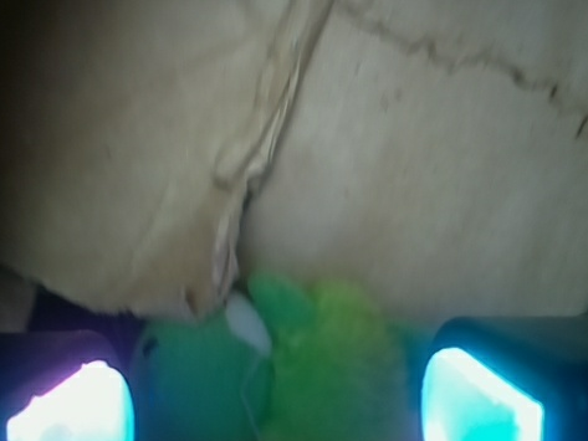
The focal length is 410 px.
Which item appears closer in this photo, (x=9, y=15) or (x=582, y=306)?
(x=9, y=15)

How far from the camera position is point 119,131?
0.101 m

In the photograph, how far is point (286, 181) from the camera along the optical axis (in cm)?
10.8

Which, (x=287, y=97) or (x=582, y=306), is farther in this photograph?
(x=582, y=306)

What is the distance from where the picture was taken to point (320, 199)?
0.359 ft

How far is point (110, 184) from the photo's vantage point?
10.2 cm

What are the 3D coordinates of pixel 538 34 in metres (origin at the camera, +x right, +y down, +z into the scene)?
(0.063, -0.048, 0.104)

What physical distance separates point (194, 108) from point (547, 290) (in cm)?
10.7

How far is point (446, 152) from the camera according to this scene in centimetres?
10.9

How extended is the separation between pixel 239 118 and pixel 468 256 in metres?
0.071

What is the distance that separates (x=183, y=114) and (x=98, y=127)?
0.90 inches

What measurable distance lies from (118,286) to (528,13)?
12.5 cm

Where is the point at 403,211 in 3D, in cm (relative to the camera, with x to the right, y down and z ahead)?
(2.9, -0.2, 11.1)

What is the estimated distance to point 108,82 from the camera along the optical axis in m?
0.100

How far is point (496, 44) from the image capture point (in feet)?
0.342

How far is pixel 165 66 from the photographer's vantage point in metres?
0.100

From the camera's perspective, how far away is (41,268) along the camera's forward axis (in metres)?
0.104

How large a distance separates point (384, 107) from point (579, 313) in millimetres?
81

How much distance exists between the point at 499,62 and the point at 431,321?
0.070 meters

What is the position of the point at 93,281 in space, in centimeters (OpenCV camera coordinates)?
(-5.2, 1.6, 10.2)
